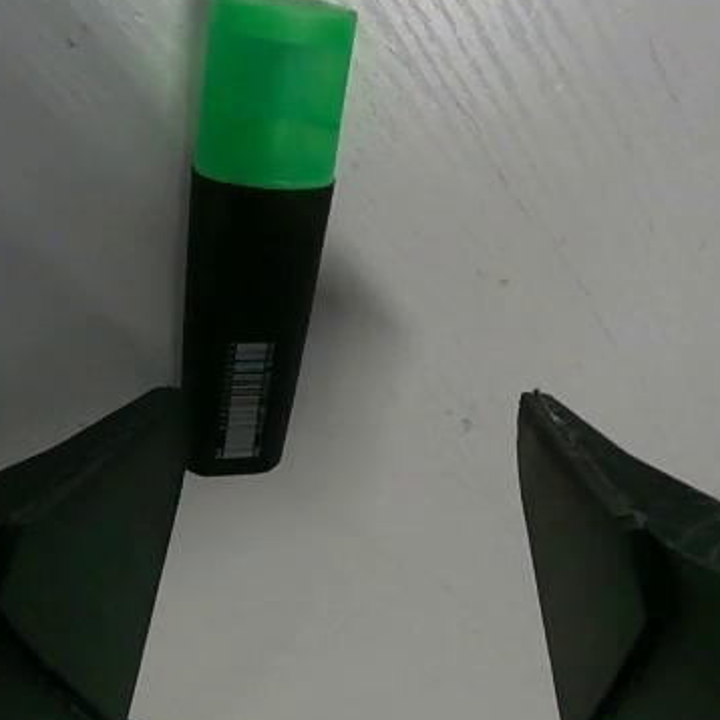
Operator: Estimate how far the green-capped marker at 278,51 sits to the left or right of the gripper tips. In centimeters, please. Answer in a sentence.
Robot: To be in line with the green-capped marker at 278,51, the fingertips should slide 1.2 centimeters to the left.
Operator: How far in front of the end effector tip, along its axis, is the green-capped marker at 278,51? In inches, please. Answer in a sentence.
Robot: In the gripper's forward direction, the gap from the tips to the green-capped marker at 278,51 measures 1.6 inches.
